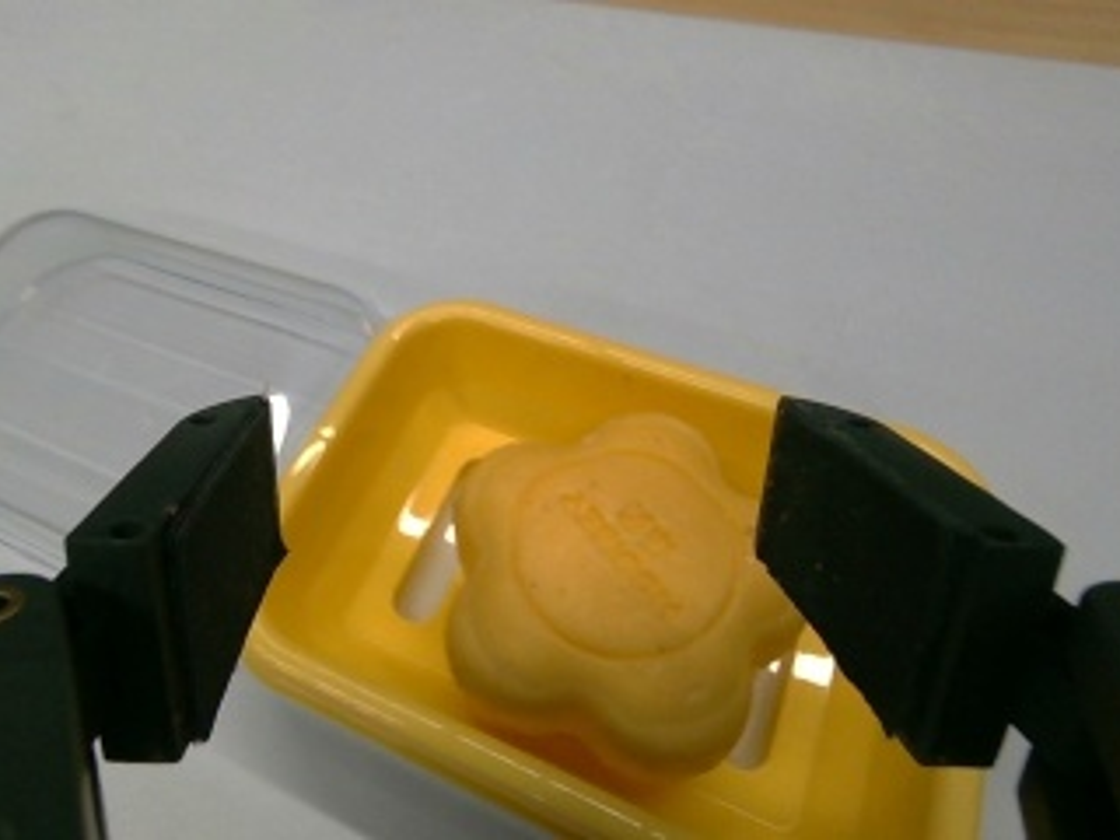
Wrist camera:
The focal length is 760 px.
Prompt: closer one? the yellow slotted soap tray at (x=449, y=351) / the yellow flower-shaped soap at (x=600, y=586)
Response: yellow flower-shaped soap

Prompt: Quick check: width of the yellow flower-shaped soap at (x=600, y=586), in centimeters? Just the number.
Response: 6.1

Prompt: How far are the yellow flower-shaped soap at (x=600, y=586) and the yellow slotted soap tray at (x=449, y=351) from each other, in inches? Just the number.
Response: 2.8

